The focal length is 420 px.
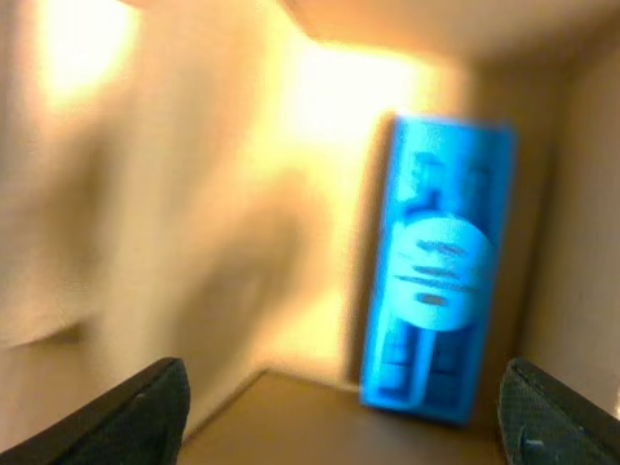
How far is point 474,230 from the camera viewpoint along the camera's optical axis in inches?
7.57

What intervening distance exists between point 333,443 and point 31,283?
23.3cm

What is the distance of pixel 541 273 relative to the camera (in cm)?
19.5

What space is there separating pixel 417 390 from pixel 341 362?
0.050m

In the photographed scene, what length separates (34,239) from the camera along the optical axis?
0.289 meters

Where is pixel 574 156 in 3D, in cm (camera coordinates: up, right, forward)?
(3.4, 12.0, 18.0)

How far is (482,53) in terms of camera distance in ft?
0.636

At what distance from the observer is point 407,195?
0.662ft

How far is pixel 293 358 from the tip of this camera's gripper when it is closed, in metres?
0.154

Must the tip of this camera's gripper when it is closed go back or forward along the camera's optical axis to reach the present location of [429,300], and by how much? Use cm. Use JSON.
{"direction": "forward", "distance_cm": 10.0}

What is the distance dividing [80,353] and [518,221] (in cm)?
27.9

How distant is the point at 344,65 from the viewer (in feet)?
0.750

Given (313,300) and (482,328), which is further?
(313,300)

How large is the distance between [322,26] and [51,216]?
211mm

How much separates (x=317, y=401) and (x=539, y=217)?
0.147 metres

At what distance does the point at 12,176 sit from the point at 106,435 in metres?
0.287

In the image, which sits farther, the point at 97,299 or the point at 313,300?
the point at 97,299

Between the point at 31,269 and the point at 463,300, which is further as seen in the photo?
the point at 31,269

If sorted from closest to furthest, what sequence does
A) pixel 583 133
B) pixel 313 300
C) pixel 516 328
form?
pixel 583 133 → pixel 516 328 → pixel 313 300

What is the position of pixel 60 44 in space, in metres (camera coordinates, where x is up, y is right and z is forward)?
(0.101, -0.133, 0.233)

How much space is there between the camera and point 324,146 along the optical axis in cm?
23.3

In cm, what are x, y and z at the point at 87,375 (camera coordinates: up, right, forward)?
(-9.3, -14.4, 28.2)

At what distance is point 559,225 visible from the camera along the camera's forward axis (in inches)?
7.18

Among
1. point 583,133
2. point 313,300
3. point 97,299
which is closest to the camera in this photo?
point 583,133

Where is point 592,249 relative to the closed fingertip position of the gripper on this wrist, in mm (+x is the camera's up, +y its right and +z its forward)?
(28, 97, 50)

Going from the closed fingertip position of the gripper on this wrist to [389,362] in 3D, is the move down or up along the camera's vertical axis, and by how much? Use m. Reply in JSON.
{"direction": "down", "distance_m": 0.029}

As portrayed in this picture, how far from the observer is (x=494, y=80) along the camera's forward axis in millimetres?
208
